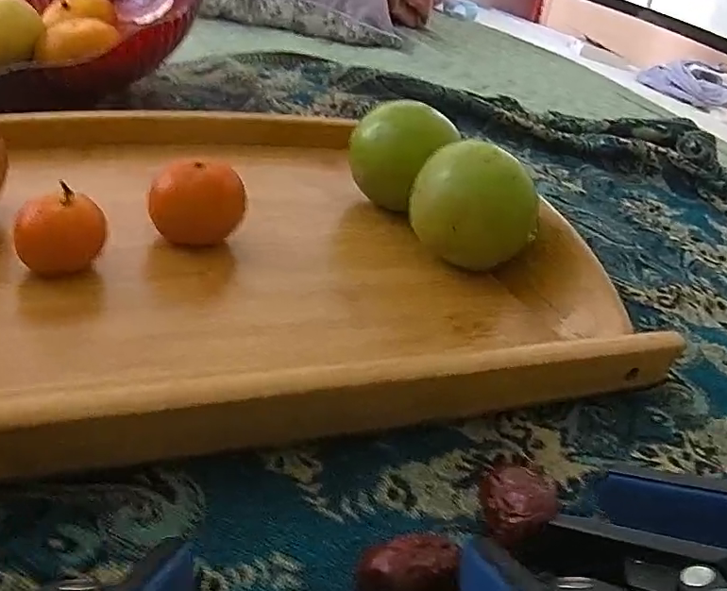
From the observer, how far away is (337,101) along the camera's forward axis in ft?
1.802

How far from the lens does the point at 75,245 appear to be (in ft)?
0.787

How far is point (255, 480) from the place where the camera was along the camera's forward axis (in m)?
0.193

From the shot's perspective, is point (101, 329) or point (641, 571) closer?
point (641, 571)

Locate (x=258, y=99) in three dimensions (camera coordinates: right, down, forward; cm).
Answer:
(-7.7, -14.8, 51.1)

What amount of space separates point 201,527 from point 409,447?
74 millimetres

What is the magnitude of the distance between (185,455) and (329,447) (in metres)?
0.046

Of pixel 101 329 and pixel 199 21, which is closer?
pixel 101 329

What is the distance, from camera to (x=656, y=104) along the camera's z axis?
101.2 cm

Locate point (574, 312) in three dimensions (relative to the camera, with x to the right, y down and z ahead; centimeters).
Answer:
(9.0, 0.6, 29.2)

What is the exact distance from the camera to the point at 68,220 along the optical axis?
9.37 inches

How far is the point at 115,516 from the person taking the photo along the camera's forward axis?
0.556 ft

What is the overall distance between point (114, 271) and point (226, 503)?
0.389ft

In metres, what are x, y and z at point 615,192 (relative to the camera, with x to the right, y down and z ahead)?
(0.198, -0.085, 0.528)

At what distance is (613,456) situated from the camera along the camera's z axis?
238 millimetres

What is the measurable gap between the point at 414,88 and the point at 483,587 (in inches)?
21.25

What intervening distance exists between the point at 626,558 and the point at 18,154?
34.1 centimetres

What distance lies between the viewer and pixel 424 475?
211mm

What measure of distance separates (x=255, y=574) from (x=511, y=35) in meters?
1.318

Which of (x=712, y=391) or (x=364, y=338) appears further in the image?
(x=712, y=391)

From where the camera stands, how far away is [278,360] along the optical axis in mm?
236

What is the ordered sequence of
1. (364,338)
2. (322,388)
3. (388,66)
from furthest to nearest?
(388,66) > (364,338) > (322,388)

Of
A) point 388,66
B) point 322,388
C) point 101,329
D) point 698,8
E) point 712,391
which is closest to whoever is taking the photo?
point 322,388
